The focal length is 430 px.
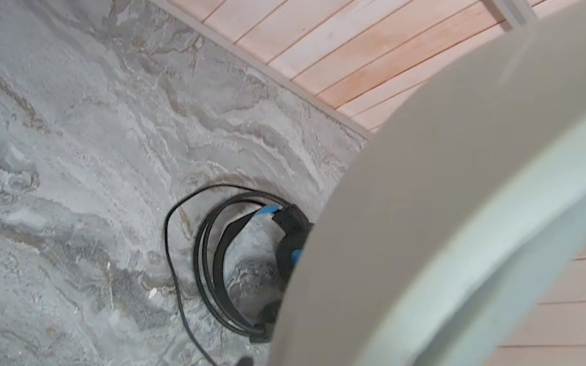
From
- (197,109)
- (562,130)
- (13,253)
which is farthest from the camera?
(197,109)

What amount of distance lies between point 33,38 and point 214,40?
0.283 metres

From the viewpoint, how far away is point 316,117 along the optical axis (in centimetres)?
83.4

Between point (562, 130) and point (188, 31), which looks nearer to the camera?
point (562, 130)

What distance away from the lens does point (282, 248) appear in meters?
0.655

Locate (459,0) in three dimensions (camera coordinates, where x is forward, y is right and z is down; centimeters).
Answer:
(66.7, 26.1, -27.1)

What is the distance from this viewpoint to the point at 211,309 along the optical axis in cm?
55.5

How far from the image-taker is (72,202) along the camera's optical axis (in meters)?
0.473

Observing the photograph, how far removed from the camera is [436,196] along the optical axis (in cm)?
5.5

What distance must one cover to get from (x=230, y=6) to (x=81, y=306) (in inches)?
17.98

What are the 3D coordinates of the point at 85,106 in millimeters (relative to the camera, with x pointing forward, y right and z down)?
(503, -250, -86)

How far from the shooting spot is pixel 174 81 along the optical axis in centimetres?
60.6

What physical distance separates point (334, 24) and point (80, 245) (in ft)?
1.623

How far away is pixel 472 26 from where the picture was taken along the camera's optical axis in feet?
2.351

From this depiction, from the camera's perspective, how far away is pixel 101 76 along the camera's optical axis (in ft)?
1.720

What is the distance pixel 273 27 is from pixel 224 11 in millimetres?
86

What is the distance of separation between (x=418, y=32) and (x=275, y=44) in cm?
24.8

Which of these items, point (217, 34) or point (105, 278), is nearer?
point (105, 278)

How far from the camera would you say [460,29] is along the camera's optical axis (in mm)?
721

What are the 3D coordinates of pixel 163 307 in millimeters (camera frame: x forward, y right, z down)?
(528, -156, 136)

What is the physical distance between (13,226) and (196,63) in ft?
1.076

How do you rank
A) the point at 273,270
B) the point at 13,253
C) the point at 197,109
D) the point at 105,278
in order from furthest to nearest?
the point at 273,270
the point at 197,109
the point at 105,278
the point at 13,253

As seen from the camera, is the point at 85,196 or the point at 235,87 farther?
the point at 235,87
